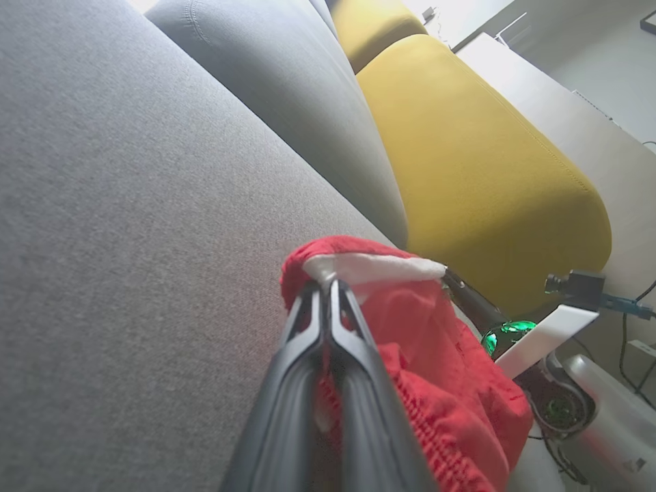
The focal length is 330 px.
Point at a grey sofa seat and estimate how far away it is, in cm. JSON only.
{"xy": [106, 203], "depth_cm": 12.5}
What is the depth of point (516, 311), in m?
0.722
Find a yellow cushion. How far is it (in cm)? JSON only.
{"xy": [503, 206], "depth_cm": 62.0}
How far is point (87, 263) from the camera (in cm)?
10.9
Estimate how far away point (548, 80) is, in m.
1.117
